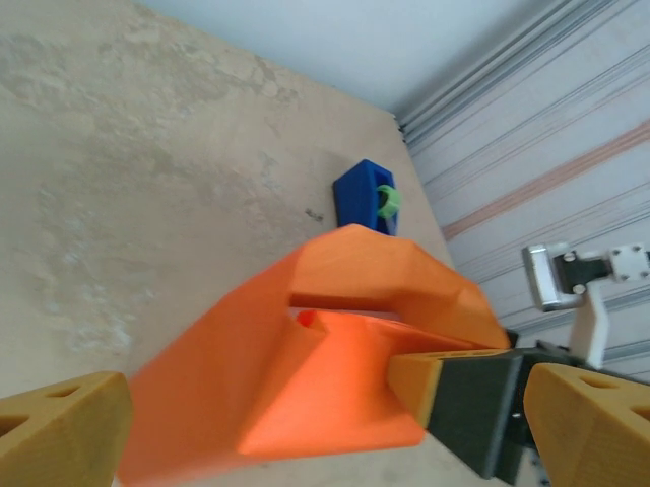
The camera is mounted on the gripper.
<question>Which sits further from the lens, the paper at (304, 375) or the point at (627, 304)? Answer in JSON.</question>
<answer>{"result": "point at (627, 304)"}</answer>
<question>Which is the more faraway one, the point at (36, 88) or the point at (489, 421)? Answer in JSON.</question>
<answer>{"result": "point at (36, 88)"}</answer>
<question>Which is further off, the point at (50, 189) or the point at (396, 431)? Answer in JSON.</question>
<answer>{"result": "point at (50, 189)"}</answer>
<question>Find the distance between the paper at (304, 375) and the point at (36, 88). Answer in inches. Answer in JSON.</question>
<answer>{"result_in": 13.6}</answer>
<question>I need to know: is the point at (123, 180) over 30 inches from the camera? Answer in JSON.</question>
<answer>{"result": false}</answer>
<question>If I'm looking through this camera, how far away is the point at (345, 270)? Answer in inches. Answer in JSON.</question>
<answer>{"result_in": 8.6}</answer>
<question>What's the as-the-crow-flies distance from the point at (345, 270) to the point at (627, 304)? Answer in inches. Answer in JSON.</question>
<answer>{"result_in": 24.0}</answer>
